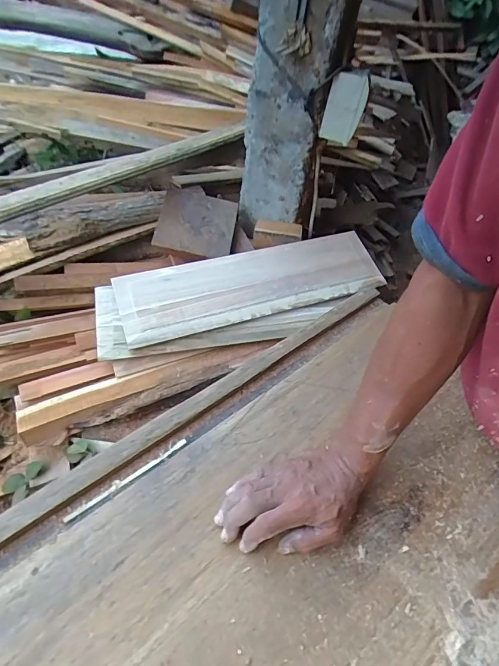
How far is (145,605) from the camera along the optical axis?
395mm

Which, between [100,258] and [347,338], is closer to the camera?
[347,338]

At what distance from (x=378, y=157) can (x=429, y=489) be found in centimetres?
111.9

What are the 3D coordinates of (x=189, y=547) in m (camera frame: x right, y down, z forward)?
(-0.064, 0.228, 0.431)

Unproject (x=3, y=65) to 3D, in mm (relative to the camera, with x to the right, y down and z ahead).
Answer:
(-969, -1053, 1594)

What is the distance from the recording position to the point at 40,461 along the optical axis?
0.770 metres

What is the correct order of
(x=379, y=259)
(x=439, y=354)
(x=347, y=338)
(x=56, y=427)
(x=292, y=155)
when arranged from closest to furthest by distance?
(x=439, y=354) → (x=347, y=338) → (x=56, y=427) → (x=292, y=155) → (x=379, y=259)

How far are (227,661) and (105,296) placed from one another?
67.8 centimetres

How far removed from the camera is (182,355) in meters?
0.819

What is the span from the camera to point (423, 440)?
536 millimetres

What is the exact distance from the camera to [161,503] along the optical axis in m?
0.458

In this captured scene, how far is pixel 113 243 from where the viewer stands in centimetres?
97.9

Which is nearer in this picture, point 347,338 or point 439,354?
point 439,354

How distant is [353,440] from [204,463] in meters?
0.181

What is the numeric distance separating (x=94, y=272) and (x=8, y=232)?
39.1 centimetres

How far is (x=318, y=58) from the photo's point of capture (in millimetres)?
754

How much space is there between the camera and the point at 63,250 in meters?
0.964

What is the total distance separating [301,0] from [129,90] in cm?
84.8

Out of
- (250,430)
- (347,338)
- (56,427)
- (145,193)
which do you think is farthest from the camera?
(145,193)

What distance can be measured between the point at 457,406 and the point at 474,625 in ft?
0.859

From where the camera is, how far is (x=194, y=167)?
1.083 metres

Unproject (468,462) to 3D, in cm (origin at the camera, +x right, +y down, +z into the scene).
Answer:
(28.4, 16.8, 52.4)
